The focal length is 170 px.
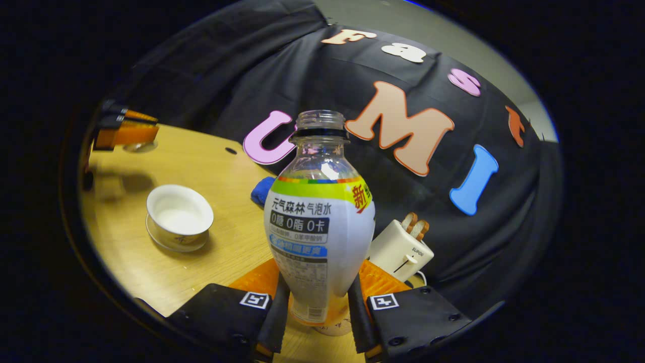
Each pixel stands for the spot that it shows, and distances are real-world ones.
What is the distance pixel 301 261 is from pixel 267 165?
28.68 inches

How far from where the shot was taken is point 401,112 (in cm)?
56.5

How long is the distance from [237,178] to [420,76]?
981 millimetres

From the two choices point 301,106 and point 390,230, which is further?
point 301,106

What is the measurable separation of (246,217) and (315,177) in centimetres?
32.1

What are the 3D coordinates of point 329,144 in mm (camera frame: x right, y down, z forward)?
(4, -24, 80)

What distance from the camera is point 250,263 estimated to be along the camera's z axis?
0.22 meters

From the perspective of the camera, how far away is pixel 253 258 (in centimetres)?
23.4

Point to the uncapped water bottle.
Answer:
(320, 217)

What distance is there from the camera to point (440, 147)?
50.4 cm

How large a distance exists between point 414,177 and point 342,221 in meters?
0.59

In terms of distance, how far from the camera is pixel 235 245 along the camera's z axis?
0.23 meters

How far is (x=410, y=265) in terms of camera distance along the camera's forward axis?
11.53 inches

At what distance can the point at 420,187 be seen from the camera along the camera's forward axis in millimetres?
535

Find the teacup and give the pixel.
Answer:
[179,215]

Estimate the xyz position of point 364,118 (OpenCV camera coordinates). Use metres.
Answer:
(0.177, -0.325, 0.625)

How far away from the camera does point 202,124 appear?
2.744 ft

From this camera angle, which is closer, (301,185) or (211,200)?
(301,185)

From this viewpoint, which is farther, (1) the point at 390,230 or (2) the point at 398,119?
(2) the point at 398,119
